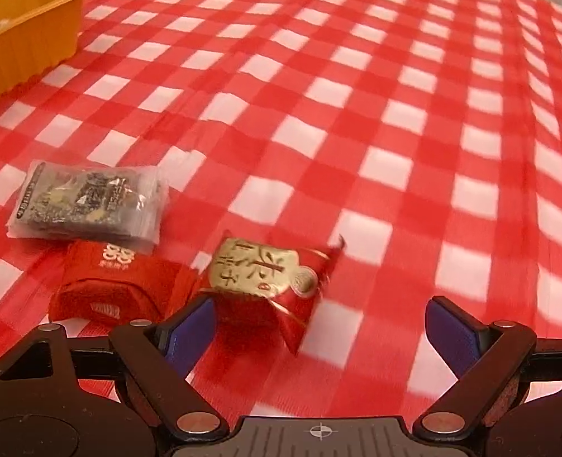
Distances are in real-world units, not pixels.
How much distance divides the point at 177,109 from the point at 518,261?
22.7cm

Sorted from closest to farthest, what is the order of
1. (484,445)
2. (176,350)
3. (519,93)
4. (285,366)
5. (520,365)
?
(484,445) → (520,365) → (176,350) → (285,366) → (519,93)

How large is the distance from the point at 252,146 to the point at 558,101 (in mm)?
274

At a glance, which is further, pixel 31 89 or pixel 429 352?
pixel 31 89

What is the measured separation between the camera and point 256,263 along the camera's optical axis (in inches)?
6.28

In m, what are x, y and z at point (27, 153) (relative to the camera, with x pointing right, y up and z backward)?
(-0.172, 0.047, -0.241)

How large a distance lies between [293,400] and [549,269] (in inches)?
5.99

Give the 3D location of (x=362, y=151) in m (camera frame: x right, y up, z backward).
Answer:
(0.049, 0.047, -0.247)

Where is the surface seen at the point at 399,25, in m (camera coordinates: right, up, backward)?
(0.111, 0.195, -0.356)

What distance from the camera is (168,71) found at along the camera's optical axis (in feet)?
0.96

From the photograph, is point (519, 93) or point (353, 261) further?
point (519, 93)

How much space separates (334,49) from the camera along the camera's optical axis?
12.53 inches

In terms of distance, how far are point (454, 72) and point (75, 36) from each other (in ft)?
1.07

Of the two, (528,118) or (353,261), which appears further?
(528,118)

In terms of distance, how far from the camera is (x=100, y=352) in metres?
0.09

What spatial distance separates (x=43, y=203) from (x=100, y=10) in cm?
29.5

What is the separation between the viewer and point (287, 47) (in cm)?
31.3

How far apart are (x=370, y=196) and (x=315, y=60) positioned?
0.459ft

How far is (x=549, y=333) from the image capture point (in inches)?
6.74

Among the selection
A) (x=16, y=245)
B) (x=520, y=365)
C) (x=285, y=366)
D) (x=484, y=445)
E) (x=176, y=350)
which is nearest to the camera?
(x=484, y=445)

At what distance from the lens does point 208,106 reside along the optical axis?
26.2 cm

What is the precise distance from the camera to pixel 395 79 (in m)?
0.30

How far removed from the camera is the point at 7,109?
0.889 ft
